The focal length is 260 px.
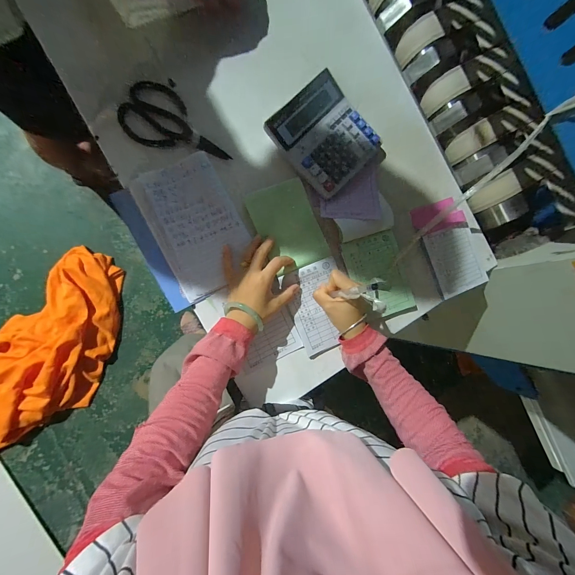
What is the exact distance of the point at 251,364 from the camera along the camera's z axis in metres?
0.436

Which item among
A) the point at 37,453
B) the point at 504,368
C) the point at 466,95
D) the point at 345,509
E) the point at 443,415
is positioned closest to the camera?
the point at 345,509

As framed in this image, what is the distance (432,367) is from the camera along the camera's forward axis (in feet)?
4.122

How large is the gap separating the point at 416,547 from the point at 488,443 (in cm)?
187.6

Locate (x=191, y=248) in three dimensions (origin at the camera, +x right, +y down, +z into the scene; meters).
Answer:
(-0.154, -0.062, 0.424)

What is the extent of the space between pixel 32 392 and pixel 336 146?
135.3 cm

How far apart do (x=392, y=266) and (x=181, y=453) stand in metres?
0.422

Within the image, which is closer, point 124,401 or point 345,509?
point 345,509

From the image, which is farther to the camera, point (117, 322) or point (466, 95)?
point (117, 322)

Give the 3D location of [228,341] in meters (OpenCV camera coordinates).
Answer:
(-0.082, 0.075, 0.369)

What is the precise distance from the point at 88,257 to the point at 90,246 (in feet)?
0.168

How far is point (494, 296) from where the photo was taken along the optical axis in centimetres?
57.3

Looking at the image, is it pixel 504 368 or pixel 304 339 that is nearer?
pixel 304 339

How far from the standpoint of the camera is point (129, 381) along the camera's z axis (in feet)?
3.788

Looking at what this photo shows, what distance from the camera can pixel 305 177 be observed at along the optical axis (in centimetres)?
45.0

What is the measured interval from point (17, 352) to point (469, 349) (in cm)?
159.6

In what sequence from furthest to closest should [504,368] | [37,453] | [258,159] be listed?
[37,453]
[504,368]
[258,159]

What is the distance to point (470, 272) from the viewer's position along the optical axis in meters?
0.509

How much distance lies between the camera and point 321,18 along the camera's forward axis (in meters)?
0.493

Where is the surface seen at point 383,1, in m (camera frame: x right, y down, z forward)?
(0.188, -0.558, 0.516)

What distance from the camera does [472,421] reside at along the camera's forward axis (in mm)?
1520

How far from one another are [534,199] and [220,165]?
2.008 ft

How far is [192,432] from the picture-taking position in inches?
12.54
